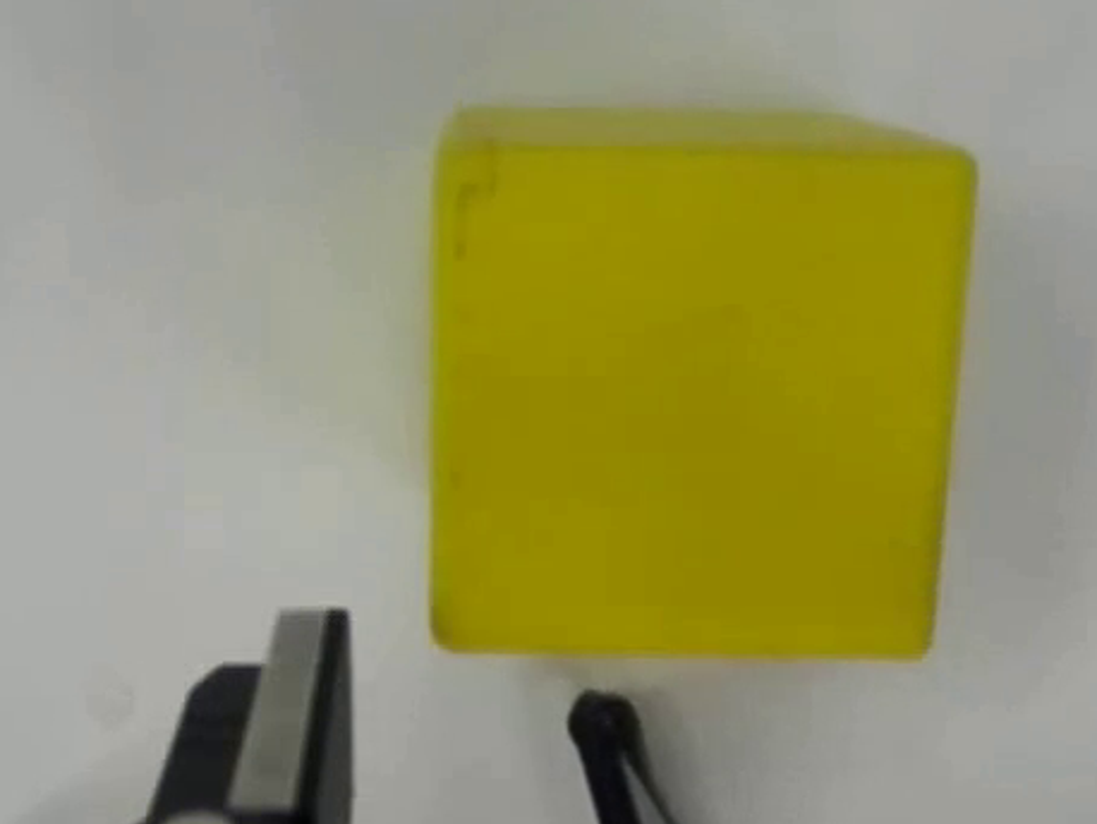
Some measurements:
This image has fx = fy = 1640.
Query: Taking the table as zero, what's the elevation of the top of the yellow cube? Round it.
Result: It reaches 2 in.
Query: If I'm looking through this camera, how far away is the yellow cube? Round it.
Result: Roughly 6 in.
